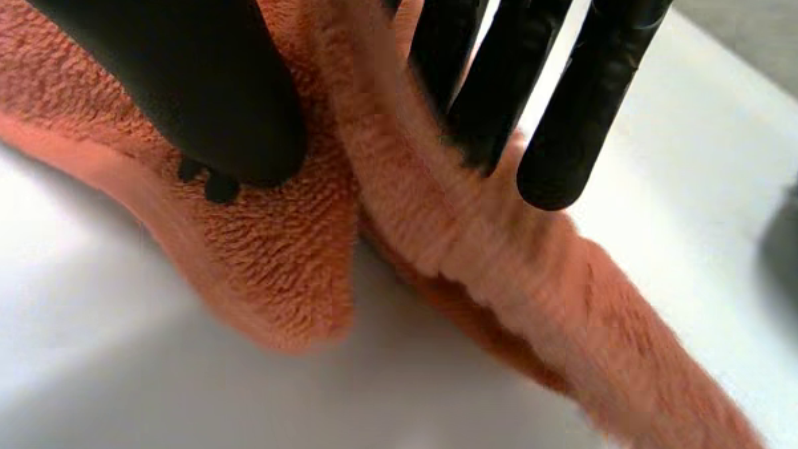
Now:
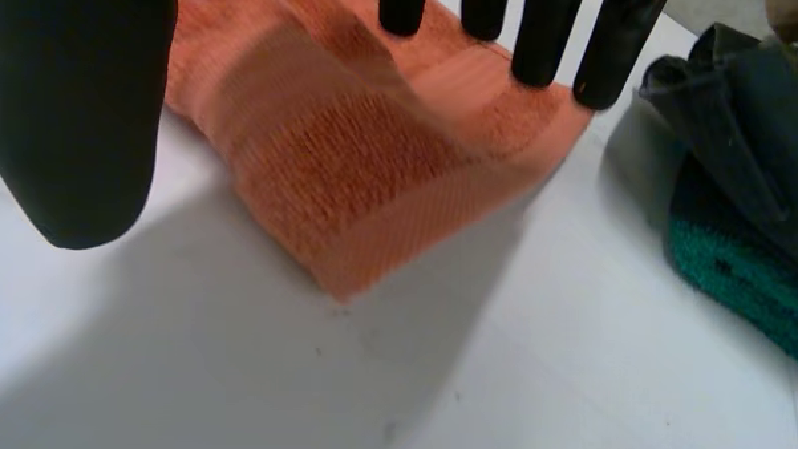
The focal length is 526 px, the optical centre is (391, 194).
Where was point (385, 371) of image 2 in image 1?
[559, 427]
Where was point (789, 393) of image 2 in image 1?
out of view
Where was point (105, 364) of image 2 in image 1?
[327, 367]
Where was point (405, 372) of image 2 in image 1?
[577, 432]
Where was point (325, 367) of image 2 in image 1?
[507, 411]
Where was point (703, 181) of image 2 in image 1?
out of view
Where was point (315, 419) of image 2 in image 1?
out of view
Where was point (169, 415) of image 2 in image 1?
[377, 425]
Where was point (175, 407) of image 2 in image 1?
[382, 419]
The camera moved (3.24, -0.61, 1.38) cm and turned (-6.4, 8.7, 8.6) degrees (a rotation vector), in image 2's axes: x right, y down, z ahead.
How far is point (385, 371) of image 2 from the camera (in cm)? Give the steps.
In image 1: (559, 427)
Lens distortion: small
Without the rotation = (559, 427) rotated by (6.4, -8.7, -8.6) degrees = (496, 333)
Shift in x = 496 - 385 = 111 px
Pixels from centre = 496 - 391 = 105 px
Depth = (focal length × move right - pixels from centre × move ahead) / shift = (526 × 3.24 - 105 × 1.38) / 111 = (1704.24 - 144.9) / 111 = 1559.34 / 111 = 14.0 cm
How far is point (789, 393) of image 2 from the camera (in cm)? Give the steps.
In image 1: out of view, so can't triangulate
Depth ≈ 21.0 cm
